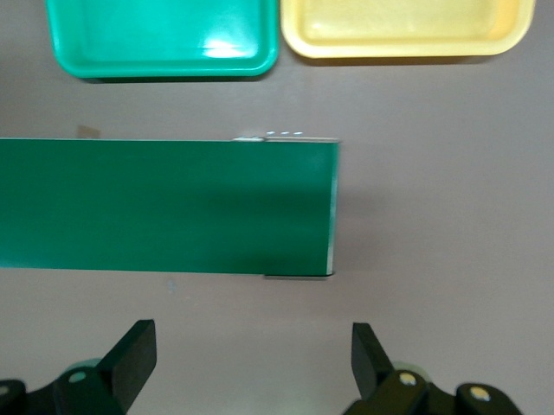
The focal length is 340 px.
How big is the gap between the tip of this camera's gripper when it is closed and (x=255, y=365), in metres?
0.375

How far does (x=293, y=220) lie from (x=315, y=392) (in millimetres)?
302

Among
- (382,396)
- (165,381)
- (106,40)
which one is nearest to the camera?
(382,396)

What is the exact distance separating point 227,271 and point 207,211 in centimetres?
7.2

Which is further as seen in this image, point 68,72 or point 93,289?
point 93,289

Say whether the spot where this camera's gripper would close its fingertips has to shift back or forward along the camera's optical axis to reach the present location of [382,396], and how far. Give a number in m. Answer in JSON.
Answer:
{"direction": "back", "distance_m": 0.068}

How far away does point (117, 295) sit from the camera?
473 mm

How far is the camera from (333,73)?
1.300 ft

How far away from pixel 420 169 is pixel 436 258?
0.413ft

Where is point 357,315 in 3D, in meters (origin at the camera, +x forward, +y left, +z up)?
(0.472, -0.110, -0.150)

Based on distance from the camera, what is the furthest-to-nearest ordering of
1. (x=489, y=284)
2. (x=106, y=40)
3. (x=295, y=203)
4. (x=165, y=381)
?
1. (x=165, y=381)
2. (x=489, y=284)
3. (x=106, y=40)
4. (x=295, y=203)

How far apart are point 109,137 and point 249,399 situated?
428 millimetres

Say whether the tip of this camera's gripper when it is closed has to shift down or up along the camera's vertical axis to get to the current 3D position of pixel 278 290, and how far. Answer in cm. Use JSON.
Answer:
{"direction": "down", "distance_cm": 5.4}

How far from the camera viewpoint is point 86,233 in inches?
14.75

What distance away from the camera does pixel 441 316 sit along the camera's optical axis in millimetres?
469

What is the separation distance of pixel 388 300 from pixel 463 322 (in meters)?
0.114

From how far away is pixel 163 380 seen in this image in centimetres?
50.7

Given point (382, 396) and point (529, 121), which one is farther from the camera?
point (529, 121)

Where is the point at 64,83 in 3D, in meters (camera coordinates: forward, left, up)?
(0.406, 0.263, 0.154)

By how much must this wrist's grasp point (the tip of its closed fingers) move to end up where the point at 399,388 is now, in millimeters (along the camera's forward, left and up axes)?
(-64, -47, 6)

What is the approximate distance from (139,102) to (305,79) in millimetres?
204

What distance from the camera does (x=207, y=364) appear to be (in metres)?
0.498

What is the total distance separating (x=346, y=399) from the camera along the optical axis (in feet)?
1.664

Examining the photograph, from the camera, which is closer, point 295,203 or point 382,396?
point 382,396

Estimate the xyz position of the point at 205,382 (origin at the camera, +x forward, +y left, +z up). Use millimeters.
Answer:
(506, 112, -264)

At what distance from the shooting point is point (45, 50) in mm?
398

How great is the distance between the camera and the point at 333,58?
1.286ft
